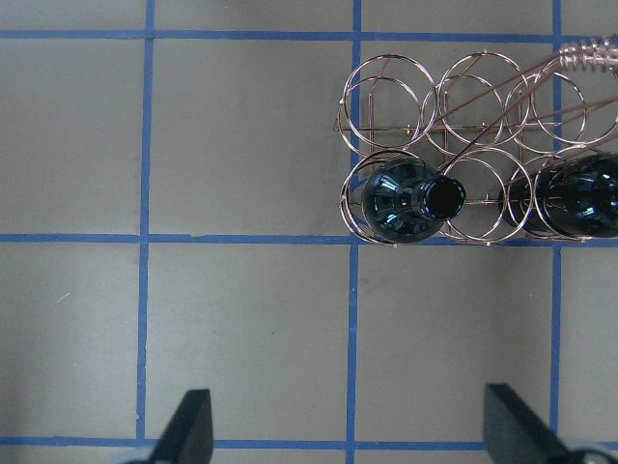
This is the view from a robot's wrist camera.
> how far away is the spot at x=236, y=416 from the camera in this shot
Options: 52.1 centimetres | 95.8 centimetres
52.1 centimetres
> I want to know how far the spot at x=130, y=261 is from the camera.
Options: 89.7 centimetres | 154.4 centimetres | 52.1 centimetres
52.1 centimetres
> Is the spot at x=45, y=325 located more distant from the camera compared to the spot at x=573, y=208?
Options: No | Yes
Yes
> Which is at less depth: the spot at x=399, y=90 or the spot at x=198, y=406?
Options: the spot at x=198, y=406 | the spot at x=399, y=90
the spot at x=198, y=406
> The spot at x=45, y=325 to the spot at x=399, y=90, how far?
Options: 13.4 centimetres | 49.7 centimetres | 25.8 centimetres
49.7 centimetres
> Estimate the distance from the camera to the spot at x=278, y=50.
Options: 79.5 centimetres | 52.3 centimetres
52.3 centimetres
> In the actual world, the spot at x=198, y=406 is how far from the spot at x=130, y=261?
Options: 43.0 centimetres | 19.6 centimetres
43.0 centimetres
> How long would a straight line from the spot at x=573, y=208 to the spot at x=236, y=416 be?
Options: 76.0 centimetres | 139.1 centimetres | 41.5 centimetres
41.5 centimetres
